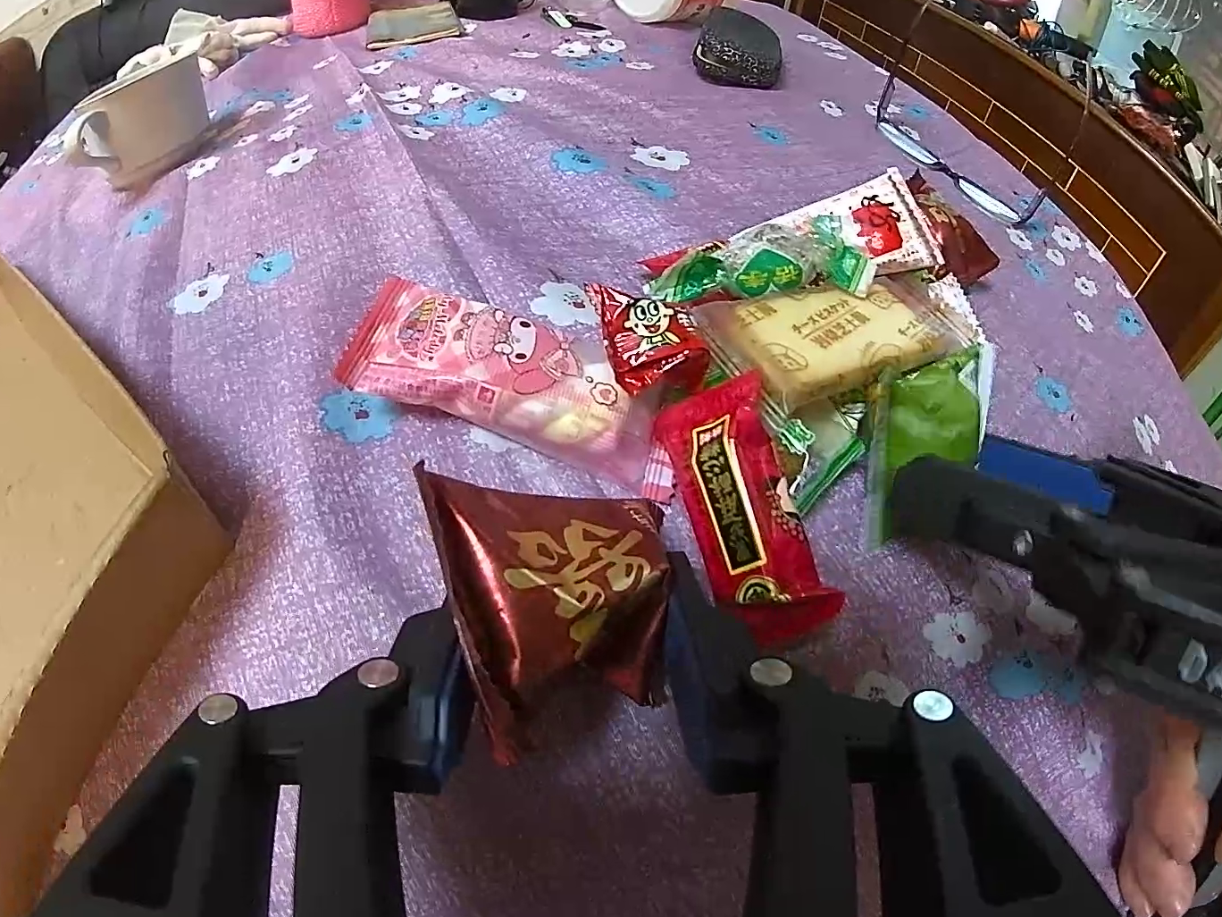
The horizontal direction the green snack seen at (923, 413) must move in the image to reach the long pink packet seen at (506, 373) is left.
Left/right direction to push the red packet seen at (749, 530) to the cloth seen at (511, 163): left.
toward the red packet seen at (749, 530), the camera-relative depth direction for the cloth seen at (511, 163): closer
The answer for where the green snack is vertically in the image relative to the cloth seen at (511, 163) is down.
the cloth seen at (511, 163) is the destination; in depth from the camera, the green snack goes farther
